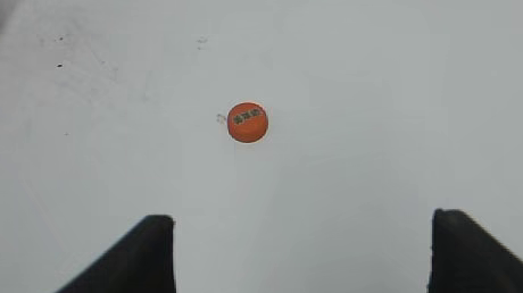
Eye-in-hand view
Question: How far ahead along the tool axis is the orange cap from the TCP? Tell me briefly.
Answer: The axial distance from the jaws to the orange cap is 271 mm.

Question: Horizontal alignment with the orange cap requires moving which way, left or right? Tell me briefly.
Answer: In this image, the orange cap sits on the gripper's left.

